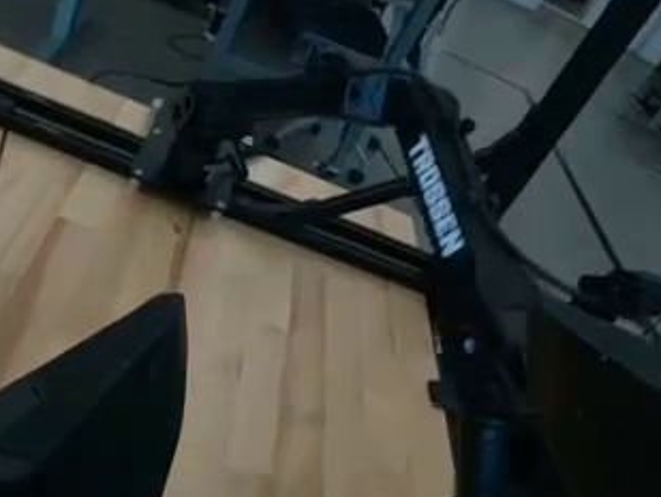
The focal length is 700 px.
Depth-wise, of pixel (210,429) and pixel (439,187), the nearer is pixel (439,187).
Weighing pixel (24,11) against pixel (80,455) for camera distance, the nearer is pixel (80,455).
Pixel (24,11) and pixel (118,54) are 0.43 meters apart.
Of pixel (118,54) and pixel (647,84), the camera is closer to pixel (118,54).
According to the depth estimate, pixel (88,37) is 2.83 meters from the camera.
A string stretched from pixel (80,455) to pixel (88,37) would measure 3.08 meters.
